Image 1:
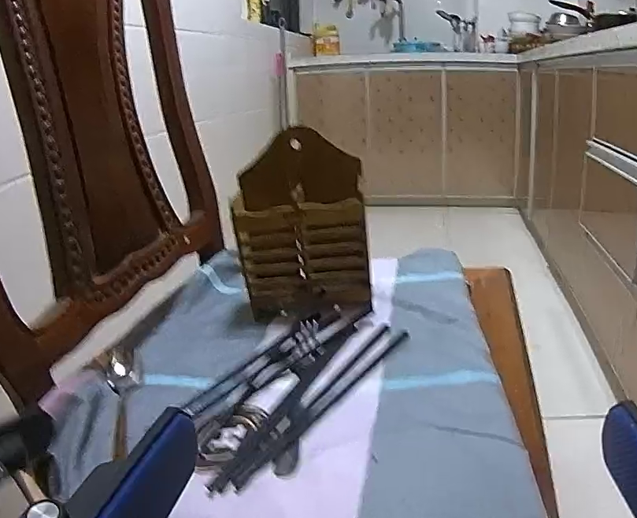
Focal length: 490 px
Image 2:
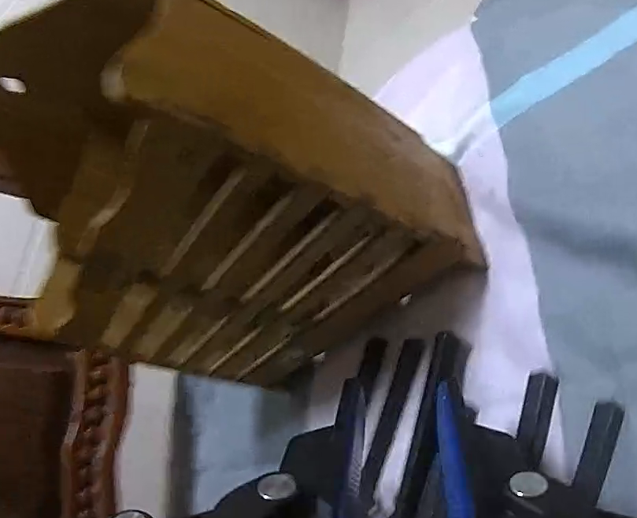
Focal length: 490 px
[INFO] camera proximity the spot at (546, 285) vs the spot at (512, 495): spot at (512, 495)
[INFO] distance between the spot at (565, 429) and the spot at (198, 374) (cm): 16.9
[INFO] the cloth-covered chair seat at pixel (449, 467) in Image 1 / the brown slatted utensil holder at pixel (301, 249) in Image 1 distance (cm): 28.8
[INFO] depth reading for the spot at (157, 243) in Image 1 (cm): 53.9
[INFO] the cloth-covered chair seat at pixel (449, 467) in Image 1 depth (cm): 28.4
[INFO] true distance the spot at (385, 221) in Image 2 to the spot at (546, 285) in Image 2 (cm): 5.5
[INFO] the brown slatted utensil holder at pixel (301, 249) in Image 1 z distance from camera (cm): 51.2
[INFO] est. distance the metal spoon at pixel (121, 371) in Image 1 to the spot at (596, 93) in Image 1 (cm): 116.0
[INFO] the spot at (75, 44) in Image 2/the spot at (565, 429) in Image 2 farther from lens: spot at (75, 44) in Image 2
